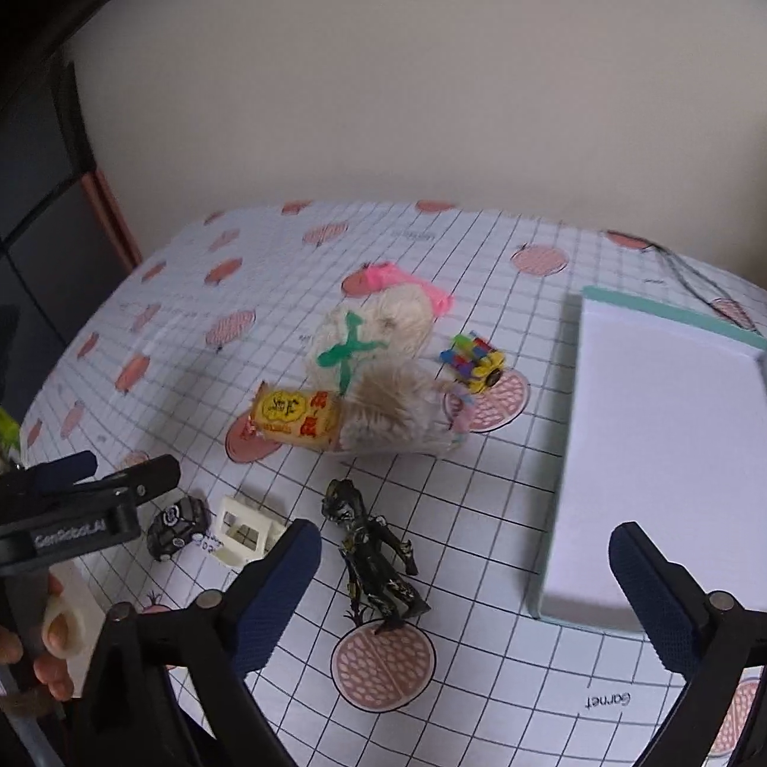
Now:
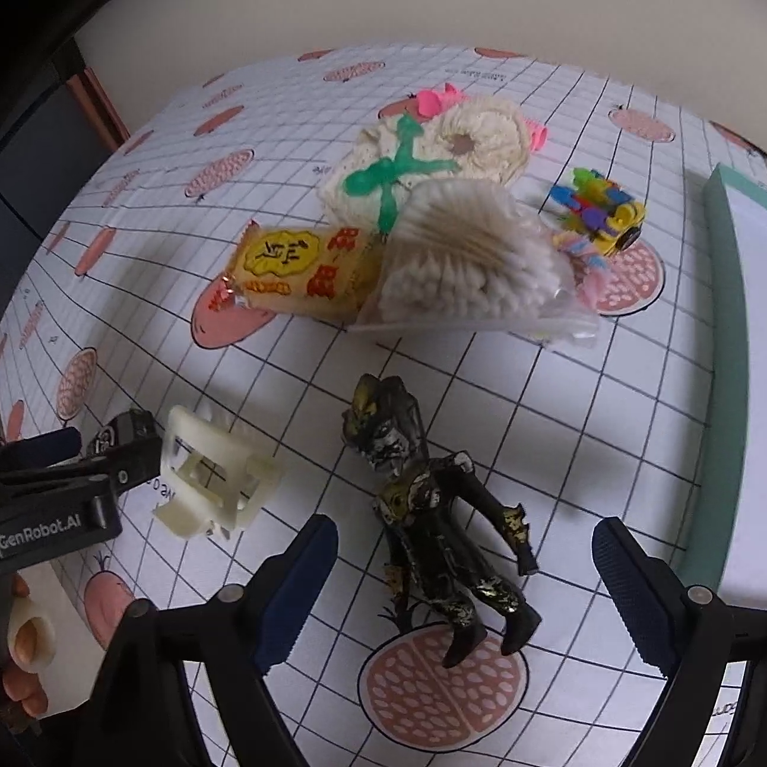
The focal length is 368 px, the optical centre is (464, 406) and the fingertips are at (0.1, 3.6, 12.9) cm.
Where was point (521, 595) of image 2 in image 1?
[415, 591]
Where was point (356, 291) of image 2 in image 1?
[328, 432]
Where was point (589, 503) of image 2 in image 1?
[466, 547]
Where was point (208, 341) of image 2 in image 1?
[238, 457]
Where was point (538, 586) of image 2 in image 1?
[436, 595]
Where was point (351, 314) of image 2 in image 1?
[326, 445]
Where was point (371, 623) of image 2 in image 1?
[339, 621]
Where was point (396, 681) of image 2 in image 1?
[354, 659]
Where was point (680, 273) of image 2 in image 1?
[542, 390]
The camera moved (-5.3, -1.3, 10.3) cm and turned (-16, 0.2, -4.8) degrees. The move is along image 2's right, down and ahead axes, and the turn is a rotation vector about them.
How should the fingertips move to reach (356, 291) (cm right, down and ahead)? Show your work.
Same point in image 1: (328, 432)
Lens distortion: too large to triangulate
Estimated depth ~ 14.4 cm
Right of the camera ~ -4.5 cm
Down from the camera ~ -4.8 cm
From the fingertips = (right, down, depth) - fingertips = (-4.5, -4.8, 14.4) - (0.1, 3.6, 12.9) = (-4.6, -8.4, 1.5) cm
Between the fingers? no
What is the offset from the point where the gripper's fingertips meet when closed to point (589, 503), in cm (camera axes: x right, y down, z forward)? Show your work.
Same point in image 1: (466, 547)
Lens distortion: too large to triangulate
Estimated depth ~ 13.2 cm
Right of the camera ~ 4.8 cm
Down from the camera ~ 3.7 cm
From the fingertips = (right, down, depth) - fingertips = (4.8, 3.7, 13.2) - (0.1, 3.6, 12.9) = (4.7, 0.1, 0.3) cm
Between the fingers? maybe
